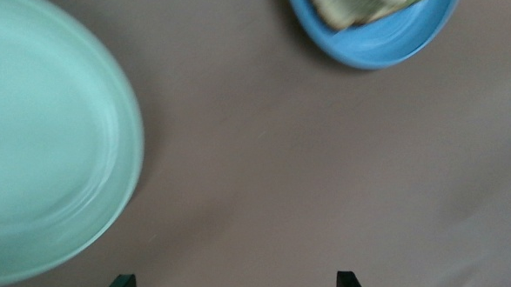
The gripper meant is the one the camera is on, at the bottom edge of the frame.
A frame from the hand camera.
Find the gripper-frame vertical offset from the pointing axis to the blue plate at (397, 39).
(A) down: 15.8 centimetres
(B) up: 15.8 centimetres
B
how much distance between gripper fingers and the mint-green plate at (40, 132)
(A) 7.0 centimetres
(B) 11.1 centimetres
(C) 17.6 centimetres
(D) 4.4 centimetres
C
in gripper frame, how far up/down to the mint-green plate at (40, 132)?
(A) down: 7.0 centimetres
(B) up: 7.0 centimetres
B
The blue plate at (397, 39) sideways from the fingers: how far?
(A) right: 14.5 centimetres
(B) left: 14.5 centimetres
A
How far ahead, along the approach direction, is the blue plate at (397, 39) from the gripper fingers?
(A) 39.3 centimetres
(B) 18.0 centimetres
B
